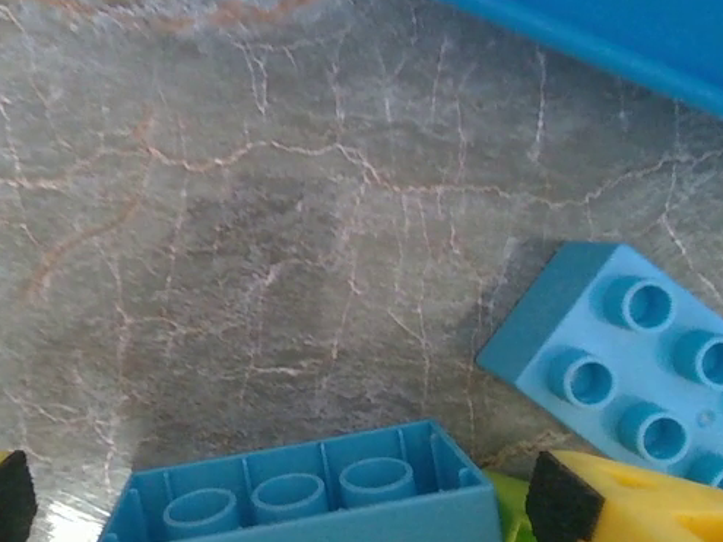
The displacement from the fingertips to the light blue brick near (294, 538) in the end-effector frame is 0.00m right, 0.00m down and 0.01m back.
